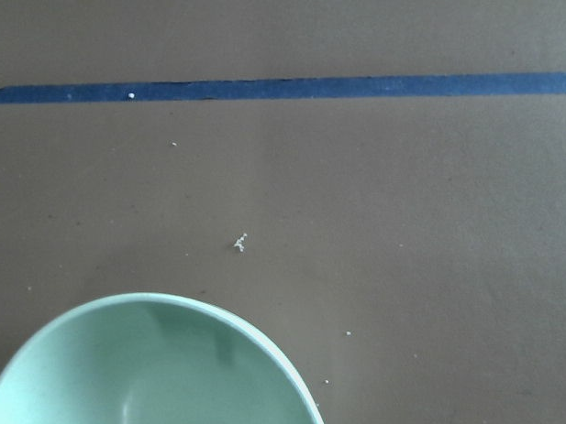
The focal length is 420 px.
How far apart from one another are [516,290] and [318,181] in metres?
0.100

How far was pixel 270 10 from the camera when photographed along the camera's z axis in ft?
0.686

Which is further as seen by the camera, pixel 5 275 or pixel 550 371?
pixel 5 275

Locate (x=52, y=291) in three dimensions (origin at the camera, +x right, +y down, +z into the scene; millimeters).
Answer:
(-117, 41, 216)

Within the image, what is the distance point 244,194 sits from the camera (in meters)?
0.205

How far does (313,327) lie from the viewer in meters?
0.197

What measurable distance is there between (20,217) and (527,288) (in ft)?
0.813

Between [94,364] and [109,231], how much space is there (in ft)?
0.214

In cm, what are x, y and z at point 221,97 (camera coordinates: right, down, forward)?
(-3.0, -5.7, 21.0)

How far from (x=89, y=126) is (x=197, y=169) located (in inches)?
2.47

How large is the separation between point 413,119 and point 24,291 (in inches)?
8.33

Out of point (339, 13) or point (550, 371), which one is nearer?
point (550, 371)

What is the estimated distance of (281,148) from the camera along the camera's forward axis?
204 millimetres

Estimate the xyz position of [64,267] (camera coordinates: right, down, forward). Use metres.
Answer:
(-0.111, 0.028, 0.215)

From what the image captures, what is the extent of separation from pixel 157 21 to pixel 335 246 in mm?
146

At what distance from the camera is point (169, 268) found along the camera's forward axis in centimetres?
20.8

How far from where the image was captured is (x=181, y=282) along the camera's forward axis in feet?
0.678

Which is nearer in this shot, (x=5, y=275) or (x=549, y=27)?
(x=549, y=27)

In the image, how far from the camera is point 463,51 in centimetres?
19.5

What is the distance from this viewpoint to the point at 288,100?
205 mm

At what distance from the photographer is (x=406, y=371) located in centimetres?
19.0
